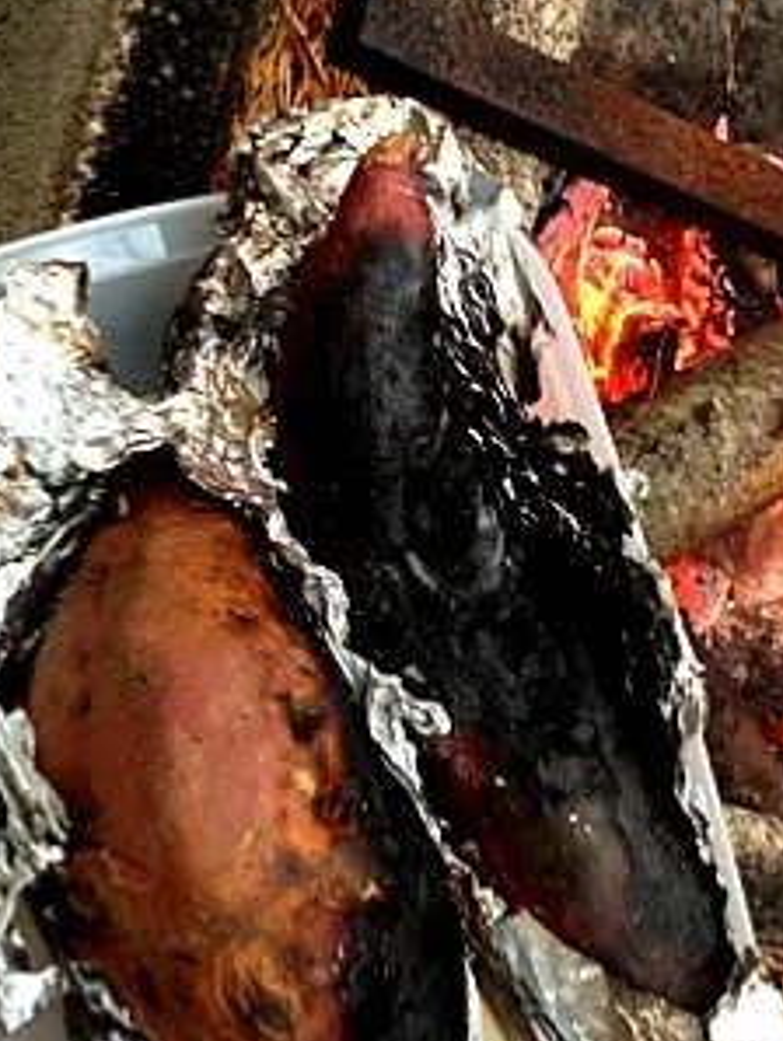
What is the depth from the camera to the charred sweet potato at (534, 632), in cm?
58.6
